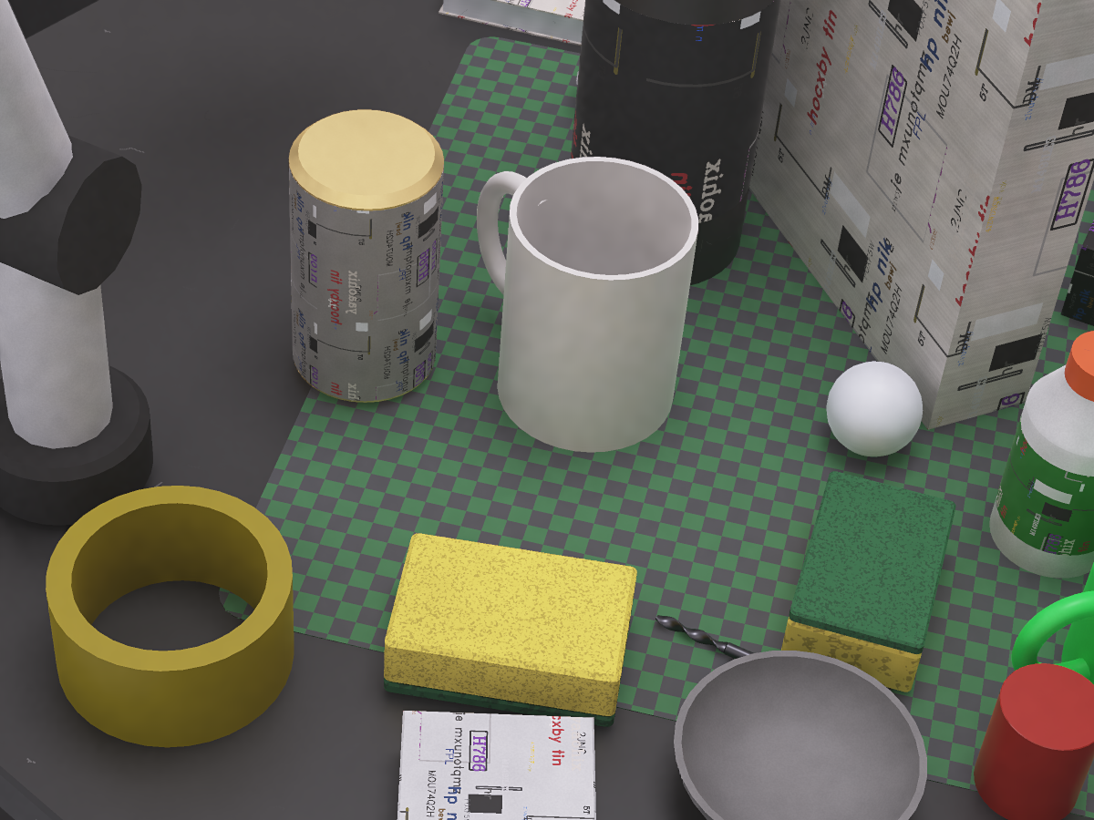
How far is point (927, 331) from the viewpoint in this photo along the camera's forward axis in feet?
3.309

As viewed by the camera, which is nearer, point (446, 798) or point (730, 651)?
point (446, 798)

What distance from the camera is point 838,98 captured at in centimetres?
103.4

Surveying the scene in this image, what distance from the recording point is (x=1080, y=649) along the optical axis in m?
0.913

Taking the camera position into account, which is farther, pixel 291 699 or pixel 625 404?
pixel 625 404

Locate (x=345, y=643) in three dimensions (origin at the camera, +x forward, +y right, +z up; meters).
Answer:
(0.921, -0.083, -0.096)

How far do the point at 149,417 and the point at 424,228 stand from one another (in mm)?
143

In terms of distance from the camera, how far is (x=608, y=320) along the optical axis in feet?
3.118

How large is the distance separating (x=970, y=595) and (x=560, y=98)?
0.377m

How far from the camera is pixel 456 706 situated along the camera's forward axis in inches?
35.55

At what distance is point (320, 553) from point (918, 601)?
0.825 ft

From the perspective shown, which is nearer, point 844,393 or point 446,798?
point 446,798

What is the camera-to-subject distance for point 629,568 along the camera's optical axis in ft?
3.012

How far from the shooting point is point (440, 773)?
84.6cm

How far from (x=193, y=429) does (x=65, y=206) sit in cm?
18.6

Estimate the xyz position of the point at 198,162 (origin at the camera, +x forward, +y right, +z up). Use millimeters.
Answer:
(1133, -176, 125)

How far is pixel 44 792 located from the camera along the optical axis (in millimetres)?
861
